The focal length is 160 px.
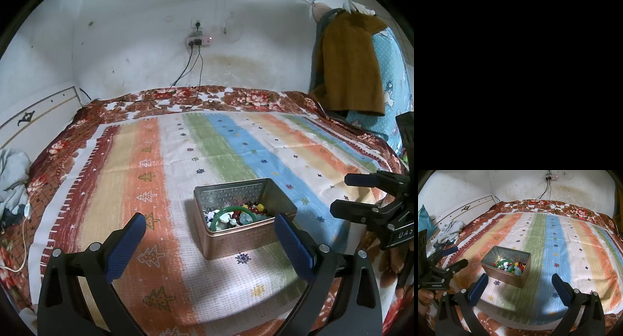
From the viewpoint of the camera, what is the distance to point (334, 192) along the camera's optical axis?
0.339 metres

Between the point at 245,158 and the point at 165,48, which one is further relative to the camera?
the point at 165,48

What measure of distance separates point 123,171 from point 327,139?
0.922m

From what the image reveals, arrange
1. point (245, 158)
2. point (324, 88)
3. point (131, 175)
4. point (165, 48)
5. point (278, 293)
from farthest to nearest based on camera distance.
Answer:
point (324, 88) > point (165, 48) > point (245, 158) > point (131, 175) > point (278, 293)

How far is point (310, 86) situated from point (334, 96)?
1.422 feet

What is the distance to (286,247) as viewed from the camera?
0.086 meters

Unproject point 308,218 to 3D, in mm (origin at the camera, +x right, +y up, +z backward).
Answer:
(206, -99, -273)

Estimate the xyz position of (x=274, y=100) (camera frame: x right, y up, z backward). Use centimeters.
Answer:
(50.0, 54.6, -107.0)

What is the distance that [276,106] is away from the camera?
1.052 m

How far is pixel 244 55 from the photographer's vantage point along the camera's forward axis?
1.009 m

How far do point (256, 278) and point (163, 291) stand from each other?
131 mm

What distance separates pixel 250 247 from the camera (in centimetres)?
22.0

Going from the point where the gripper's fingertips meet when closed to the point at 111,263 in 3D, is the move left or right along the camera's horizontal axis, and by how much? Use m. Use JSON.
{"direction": "left", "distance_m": 0.049}

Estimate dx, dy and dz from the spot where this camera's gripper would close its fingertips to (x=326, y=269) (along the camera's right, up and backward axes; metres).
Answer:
(0.054, -0.010, 0.083)

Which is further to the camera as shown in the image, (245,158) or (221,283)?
(245,158)

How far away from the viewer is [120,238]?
74mm

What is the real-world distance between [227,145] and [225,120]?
261mm

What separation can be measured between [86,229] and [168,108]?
77.9 cm

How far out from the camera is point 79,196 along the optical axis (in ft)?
0.928

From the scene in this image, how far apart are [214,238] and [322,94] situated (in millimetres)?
1639

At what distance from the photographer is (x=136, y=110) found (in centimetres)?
80.5

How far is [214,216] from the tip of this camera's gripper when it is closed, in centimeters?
14.9

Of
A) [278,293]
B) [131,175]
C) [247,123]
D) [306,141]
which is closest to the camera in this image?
[278,293]

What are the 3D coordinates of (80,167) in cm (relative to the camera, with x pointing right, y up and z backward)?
(-40.7, 1.2, -38.0)

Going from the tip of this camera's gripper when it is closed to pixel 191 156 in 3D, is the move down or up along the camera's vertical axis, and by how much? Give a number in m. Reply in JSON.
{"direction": "up", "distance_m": 0.076}

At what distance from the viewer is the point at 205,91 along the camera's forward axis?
1.051 metres

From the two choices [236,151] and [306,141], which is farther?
[306,141]
